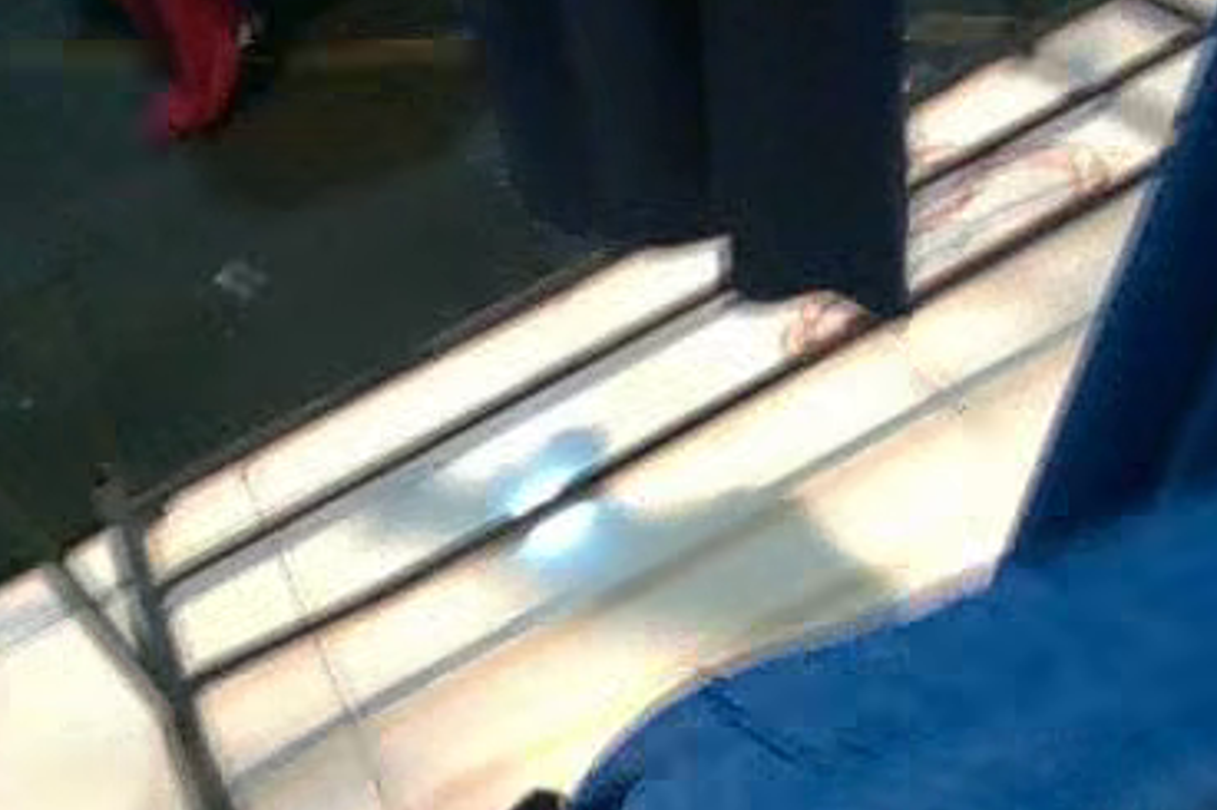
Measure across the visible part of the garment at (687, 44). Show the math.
True span ≈ 24.3 cm
Edges: (481, 44), (901, 44)
Span in the image = 901 − 481 = 420 px
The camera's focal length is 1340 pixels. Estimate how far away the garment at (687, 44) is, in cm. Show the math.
Depth = focal length × true span / span in the image = 1340 × 24.3 / 420 = 77.5 cm
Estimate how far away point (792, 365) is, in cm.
110.2
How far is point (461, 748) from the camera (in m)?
1.03
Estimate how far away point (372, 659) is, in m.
1.12
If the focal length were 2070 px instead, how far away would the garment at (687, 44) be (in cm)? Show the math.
Depth = focal length × true span / span in the image = 2070 × 24.3 / 420 = 119.8 cm
